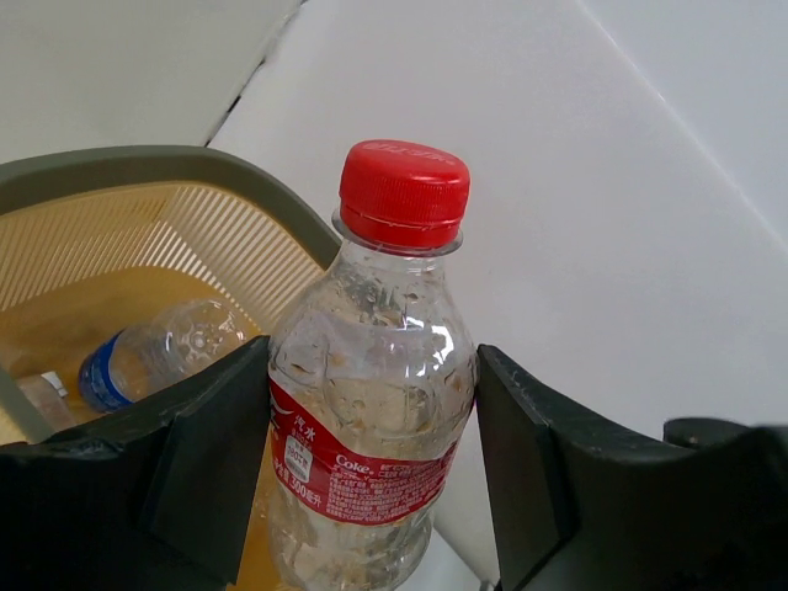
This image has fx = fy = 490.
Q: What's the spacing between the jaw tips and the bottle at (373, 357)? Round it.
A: roughly 3 centimeters
